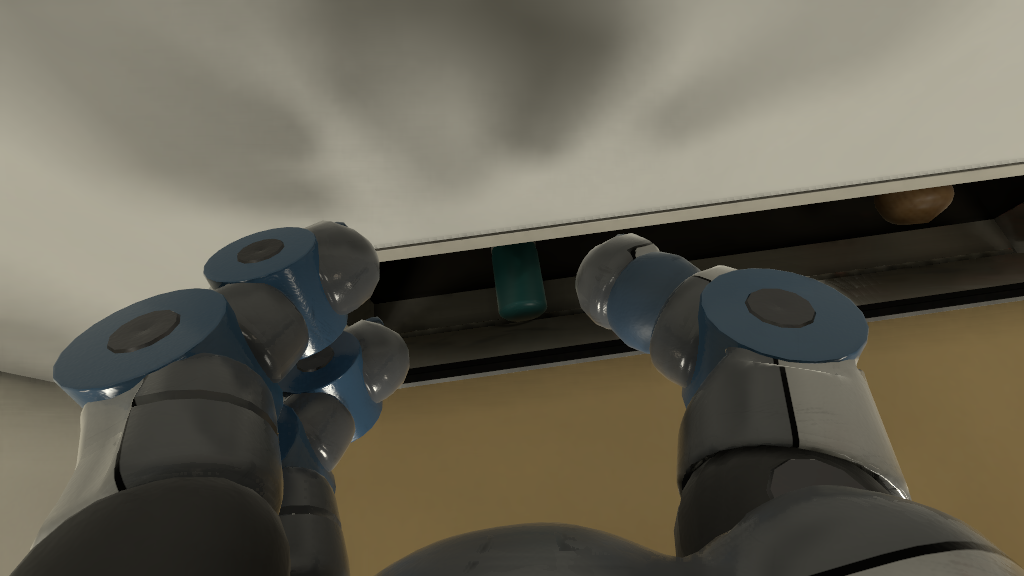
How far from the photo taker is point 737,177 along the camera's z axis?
0.509 ft

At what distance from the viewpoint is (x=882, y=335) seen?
13.21 inches

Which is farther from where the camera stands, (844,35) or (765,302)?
(844,35)

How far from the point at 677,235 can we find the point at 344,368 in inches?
9.92

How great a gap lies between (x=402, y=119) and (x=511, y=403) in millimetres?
250

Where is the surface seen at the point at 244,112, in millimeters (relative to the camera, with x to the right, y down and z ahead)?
(-64, -42, 103)

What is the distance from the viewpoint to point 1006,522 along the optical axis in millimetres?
278

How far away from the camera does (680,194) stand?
0.526ft

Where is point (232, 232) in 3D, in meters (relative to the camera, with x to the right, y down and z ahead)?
(-0.094, -0.019, 0.145)

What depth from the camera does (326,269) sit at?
8.9 centimetres

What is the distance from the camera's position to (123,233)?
13.8cm

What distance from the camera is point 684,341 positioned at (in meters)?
0.08

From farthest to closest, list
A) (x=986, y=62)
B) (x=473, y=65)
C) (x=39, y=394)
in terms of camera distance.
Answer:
(x=39, y=394), (x=986, y=62), (x=473, y=65)

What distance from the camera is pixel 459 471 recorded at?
0.30 meters

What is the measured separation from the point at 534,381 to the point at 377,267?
9.80 inches

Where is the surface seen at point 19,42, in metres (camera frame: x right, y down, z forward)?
(-0.094, -0.047, 0.082)

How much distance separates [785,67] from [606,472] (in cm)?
26.3

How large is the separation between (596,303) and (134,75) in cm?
11.1

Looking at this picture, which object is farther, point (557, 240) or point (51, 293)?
point (557, 240)

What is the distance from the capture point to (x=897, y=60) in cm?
11.5

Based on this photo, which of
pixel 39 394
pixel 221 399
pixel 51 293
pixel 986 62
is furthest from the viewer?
pixel 39 394

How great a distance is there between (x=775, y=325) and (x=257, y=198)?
0.457 feet

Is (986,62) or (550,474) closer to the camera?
(986,62)
